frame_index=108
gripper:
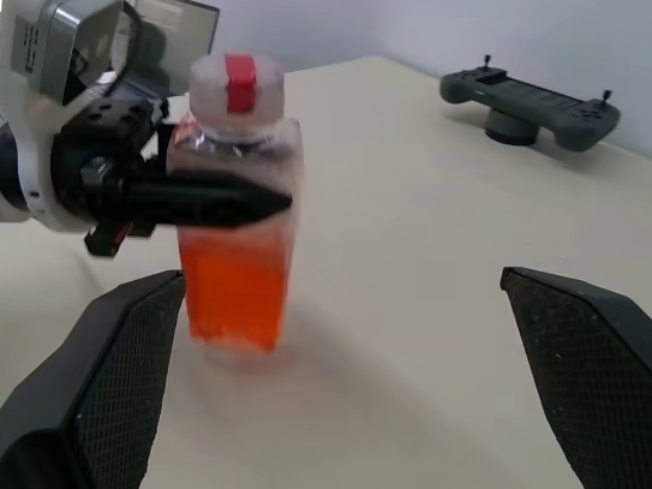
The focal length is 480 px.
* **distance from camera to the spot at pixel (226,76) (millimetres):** 181
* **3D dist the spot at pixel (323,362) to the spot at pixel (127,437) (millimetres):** 243
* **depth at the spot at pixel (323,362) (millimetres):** 305
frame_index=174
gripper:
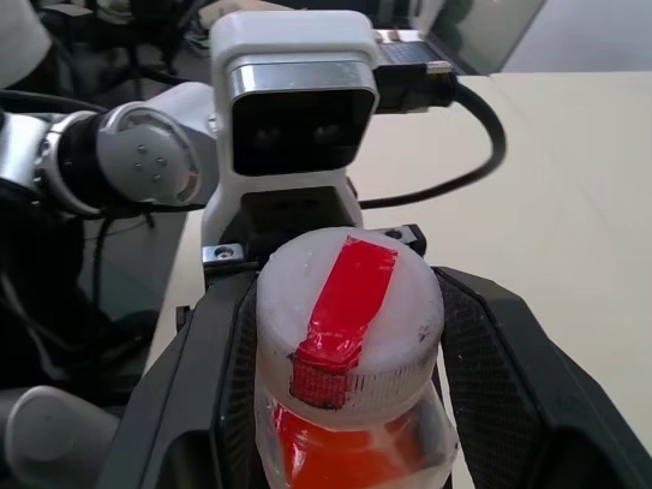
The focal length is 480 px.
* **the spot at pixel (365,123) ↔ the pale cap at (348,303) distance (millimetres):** 64
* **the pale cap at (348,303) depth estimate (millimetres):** 87
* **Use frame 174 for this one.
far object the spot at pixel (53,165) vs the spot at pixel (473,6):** spot at pixel (473,6)
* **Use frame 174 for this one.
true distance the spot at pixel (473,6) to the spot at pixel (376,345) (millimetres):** 1087
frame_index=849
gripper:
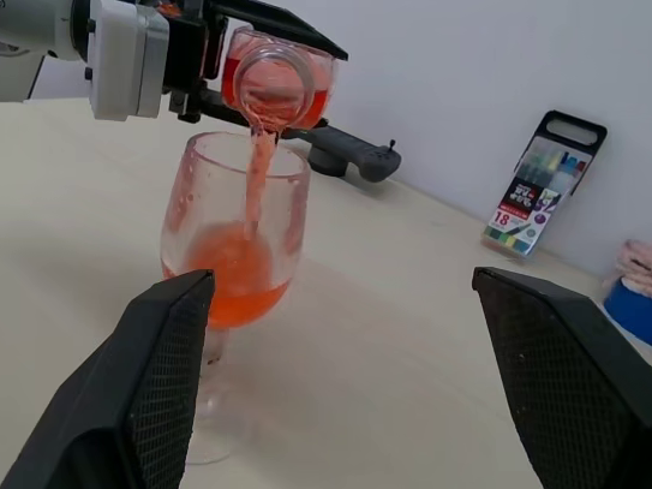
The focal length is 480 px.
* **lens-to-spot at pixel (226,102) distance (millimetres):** 236
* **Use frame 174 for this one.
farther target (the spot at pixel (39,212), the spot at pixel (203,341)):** spot at pixel (39,212)
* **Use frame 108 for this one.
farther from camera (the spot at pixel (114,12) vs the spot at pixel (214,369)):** spot at pixel (214,369)
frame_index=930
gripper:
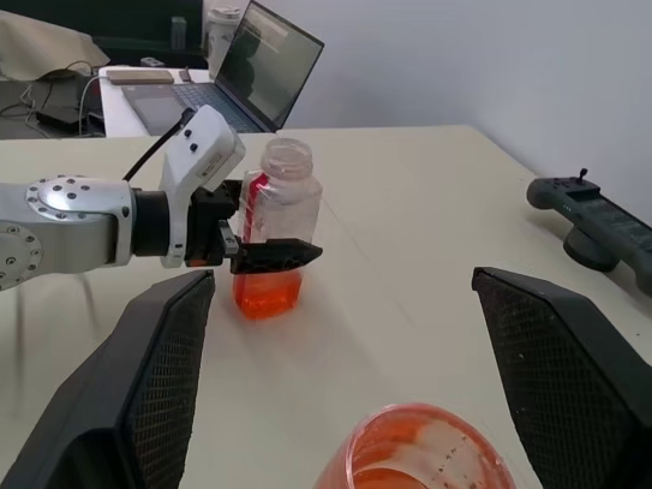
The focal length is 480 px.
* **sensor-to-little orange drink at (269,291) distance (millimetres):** 397
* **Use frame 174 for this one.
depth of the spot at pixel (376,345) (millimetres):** 82
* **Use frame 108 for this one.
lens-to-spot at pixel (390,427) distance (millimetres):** 270
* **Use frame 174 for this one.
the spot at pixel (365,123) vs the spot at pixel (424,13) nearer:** spot at pixel (365,123)
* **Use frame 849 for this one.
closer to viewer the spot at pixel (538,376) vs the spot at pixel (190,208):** spot at pixel (538,376)
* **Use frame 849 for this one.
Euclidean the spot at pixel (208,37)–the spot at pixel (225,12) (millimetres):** 15
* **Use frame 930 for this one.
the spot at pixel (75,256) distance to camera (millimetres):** 298
